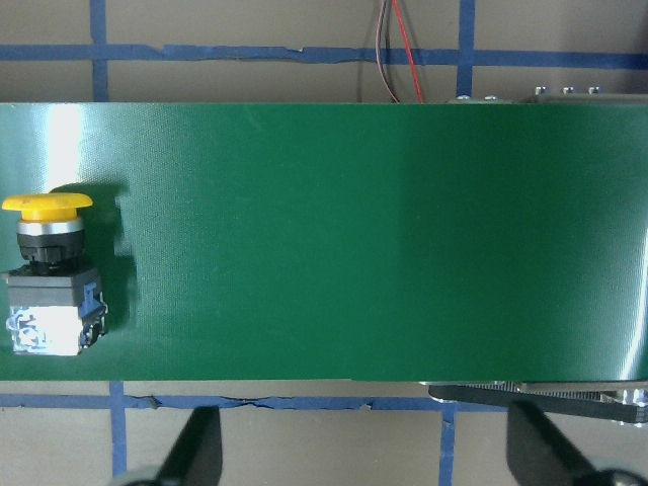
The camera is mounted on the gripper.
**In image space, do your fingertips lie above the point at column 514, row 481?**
Yes.

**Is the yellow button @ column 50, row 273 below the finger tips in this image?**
No.

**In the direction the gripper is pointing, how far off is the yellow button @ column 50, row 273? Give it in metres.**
Approx. 0.075 metres.

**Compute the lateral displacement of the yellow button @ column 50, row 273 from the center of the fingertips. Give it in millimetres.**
About 148 millimetres left, I think.

